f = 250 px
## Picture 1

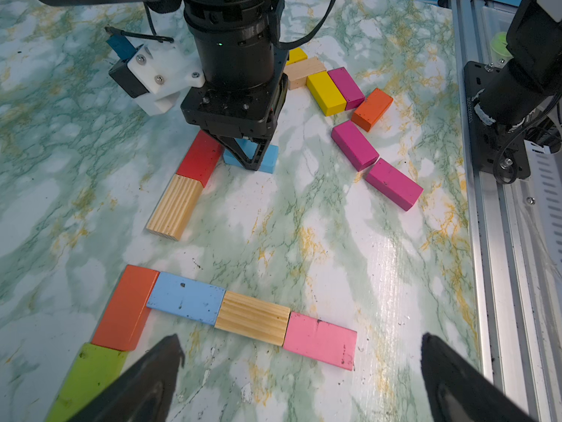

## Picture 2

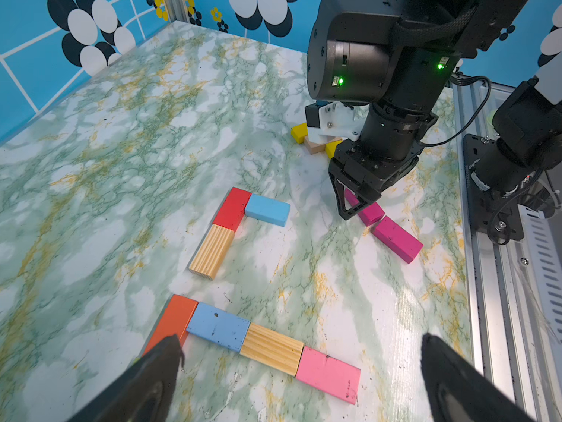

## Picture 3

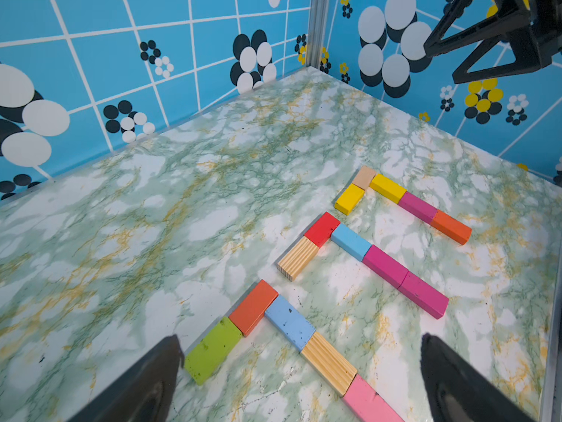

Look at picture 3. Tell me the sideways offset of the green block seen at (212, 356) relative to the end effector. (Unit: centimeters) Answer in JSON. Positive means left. {"left_cm": 9.1}
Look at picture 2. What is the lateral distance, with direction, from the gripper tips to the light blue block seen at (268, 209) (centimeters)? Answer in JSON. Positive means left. {"left_cm": 3.6}
